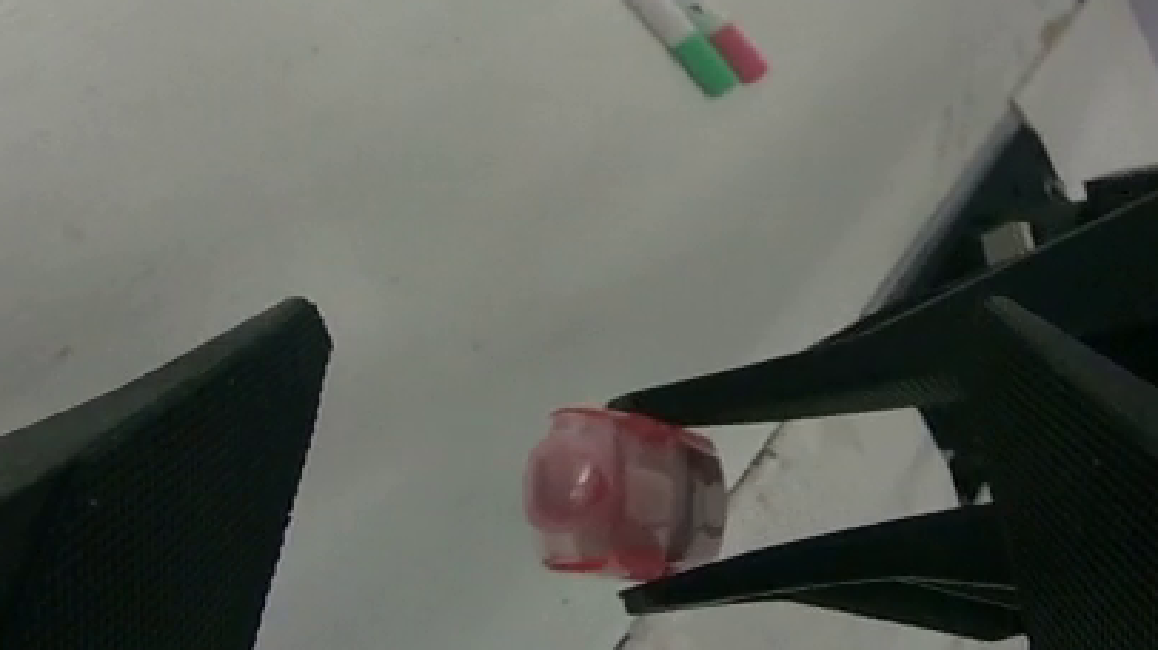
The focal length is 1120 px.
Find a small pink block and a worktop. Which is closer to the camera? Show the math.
Small pink block: at (620, 494), depth ≈ 16.5 cm
Worktop: at (106, 143), depth ≈ 28.8 cm
Compare the depths: 16.5 < 28.8
Closer to the camera: small pink block
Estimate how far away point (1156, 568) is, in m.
0.098
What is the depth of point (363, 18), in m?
0.348
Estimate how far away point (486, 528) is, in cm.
35.0
